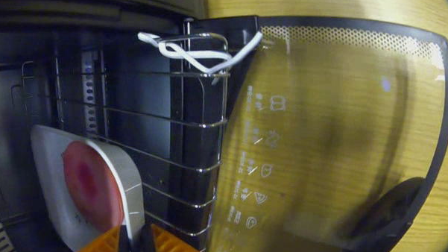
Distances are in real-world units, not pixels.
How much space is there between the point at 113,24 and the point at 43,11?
0.036m

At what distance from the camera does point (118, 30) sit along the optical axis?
10.6 cm

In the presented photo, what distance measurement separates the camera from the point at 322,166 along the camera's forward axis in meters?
0.155

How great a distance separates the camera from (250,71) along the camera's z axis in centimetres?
16.4

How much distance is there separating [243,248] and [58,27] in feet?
0.732

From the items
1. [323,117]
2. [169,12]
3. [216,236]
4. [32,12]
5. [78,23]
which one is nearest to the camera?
[32,12]

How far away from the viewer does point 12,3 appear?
52 mm

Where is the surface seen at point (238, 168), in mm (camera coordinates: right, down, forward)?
(12, 35, 179)

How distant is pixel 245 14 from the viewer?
15.8 centimetres

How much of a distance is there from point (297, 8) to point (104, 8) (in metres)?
0.119

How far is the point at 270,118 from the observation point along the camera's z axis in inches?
6.49

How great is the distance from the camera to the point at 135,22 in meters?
0.108

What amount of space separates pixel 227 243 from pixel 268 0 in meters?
0.219

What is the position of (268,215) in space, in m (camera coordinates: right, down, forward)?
(0.039, 0.076, 0.177)

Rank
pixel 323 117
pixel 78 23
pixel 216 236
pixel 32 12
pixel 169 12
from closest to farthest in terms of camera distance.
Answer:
pixel 32 12
pixel 78 23
pixel 169 12
pixel 323 117
pixel 216 236

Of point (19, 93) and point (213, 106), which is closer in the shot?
point (213, 106)

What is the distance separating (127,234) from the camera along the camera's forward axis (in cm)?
12.1

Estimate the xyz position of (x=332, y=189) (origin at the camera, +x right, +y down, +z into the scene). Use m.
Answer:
(0.079, 0.047, 0.154)

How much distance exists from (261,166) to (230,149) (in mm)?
27

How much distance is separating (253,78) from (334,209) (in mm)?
120

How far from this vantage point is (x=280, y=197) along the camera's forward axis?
0.171 metres

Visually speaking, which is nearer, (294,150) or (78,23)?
(78,23)
